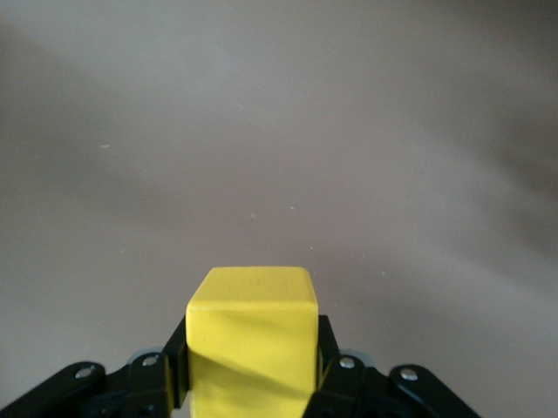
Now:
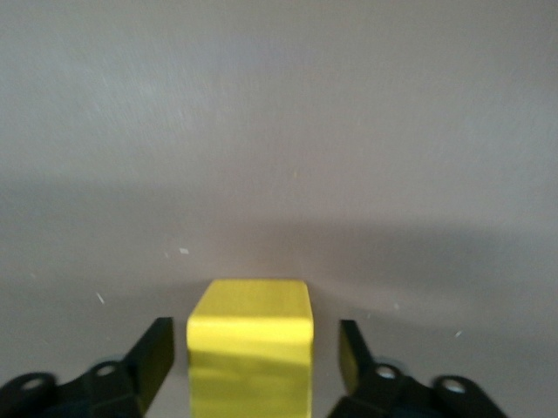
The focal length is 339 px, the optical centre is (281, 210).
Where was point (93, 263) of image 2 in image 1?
[254, 199]
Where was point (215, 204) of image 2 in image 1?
[310, 192]
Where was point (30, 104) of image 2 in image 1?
[253, 131]
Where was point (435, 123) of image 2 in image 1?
[402, 190]
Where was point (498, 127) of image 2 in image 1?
[424, 199]
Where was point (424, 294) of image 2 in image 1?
[376, 252]
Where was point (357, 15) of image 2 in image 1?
[387, 141]
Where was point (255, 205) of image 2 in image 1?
[325, 197]
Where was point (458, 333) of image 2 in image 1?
[384, 271]
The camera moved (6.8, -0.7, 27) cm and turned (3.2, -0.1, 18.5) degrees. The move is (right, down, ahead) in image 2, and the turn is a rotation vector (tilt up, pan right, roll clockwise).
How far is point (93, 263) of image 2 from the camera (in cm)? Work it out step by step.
In image 1: (254, 199)
Lens distortion: small
Corrected for the turn = (254, 199) rotated by (-3.2, 0.1, -18.5) degrees = (256, 227)
Parallax in x = 256 − 93 = 163 px
Pixels from centre = 256 − 281 = -25 px
Depth = (focal length × move right − pixels from centre × move ahead) ÷ parallax = (339 × 6.8 − (-25) × 27) ÷ 163 = (2305.2 − (-675)) ÷ 163 = 2980.2 ÷ 163 = 18.3 cm
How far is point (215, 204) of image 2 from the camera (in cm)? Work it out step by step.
In image 1: (310, 192)
Lens distortion: small
Corrected for the turn = (310, 192) rotated by (-3.2, 0.1, -18.5) degrees = (306, 202)
Parallax in x = 306 − 215 = 91 px
Pixels from centre = 306 − 281 = 25 px
Depth = (focal length × move right − pixels from centre × move ahead) ÷ parallax = (339 × 6.8 − 25 × 27) ÷ 91 = (2305.2 − 675) ÷ 91 = 1630.2 ÷ 91 = 17.9 cm
